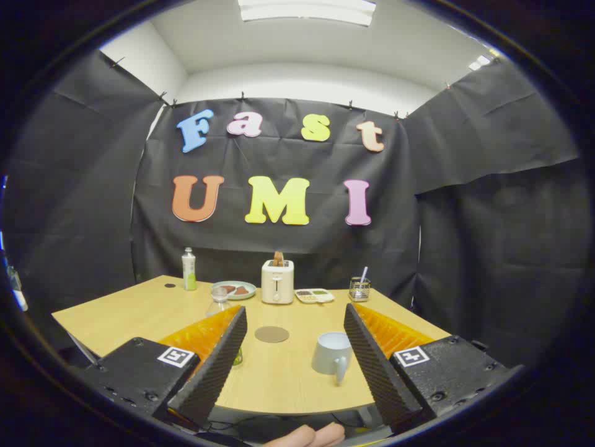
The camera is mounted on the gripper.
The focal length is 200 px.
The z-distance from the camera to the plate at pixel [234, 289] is 84.5 cm.
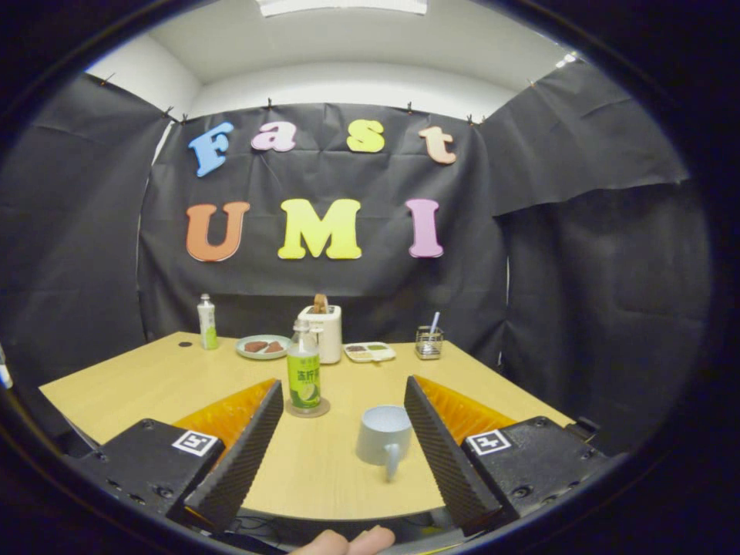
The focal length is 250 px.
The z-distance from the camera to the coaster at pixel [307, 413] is 40.5 cm.
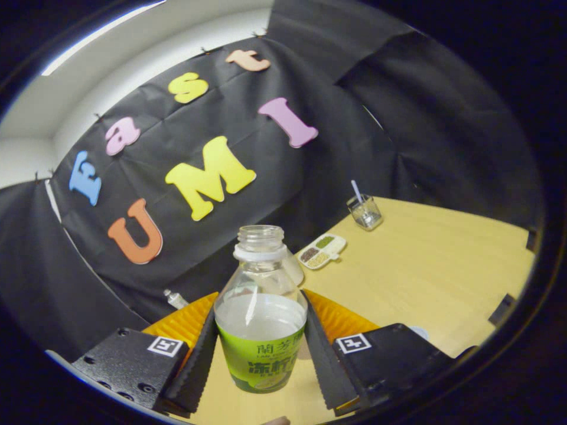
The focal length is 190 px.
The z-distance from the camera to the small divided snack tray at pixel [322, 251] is 64.3 cm.
